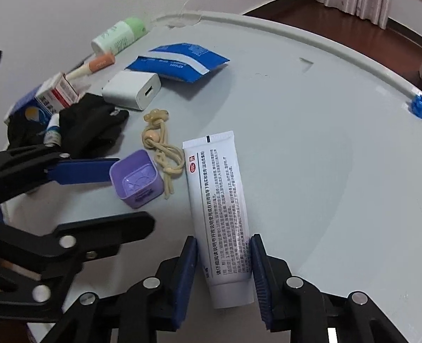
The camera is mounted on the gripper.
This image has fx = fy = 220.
Could you estimate how much farther the medicine box at pixel column 54, row 98 is from the camera than the round white table at pixel column 346, row 129?
(1) 18 centimetres
(2) 5 centimetres
(3) 9 centimetres
(4) 36 centimetres
(2)
distance camera the white ointment tube at pixel column 219, row 214
(1) 19 centimetres
(2) 12 centimetres
(2)
Please report the distance between the lens and the green-capped bottle at pixel column 118, row 36.
(1) 43 centimetres
(2) 15 centimetres
(3) 26 centimetres
(4) 9 centimetres
(3)
How much distance lies between the green-capped bottle at pixel column 118, row 36 and the round white table at pixel column 346, row 129, point to point?
(1) 32 centimetres
(2) 17 centimetres
(1)
If I'm looking through this camera, how far away is the spot at column 307, row 293?
(1) 13 centimetres
(2) 3 centimetres
(3) 6 centimetres
(4) 29 centimetres
(3)
whats closer to the camera the spot at column 389, row 147 or the spot at column 310, row 260
(1) the spot at column 389, row 147
(2) the spot at column 310, row 260
(2)
Tell me the distance from the camera to the spot at column 345, row 102.
(1) 16 centimetres
(2) 26 centimetres
(1)
